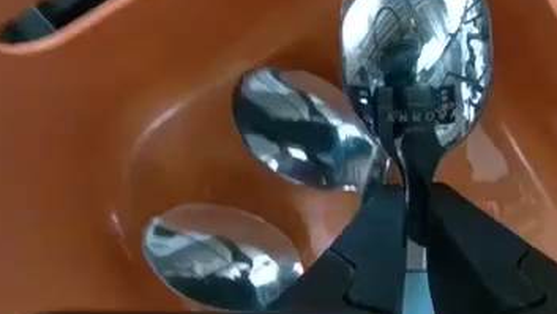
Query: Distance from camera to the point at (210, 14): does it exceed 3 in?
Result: Yes.
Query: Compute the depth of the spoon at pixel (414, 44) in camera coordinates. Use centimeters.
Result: 8.8 cm.
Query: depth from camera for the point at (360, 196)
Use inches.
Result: 5.6 in.
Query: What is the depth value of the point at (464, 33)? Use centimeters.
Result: 8.7 cm.
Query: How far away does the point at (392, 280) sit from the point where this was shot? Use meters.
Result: 0.065 m.
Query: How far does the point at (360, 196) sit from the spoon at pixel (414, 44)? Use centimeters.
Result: 6.2 cm.
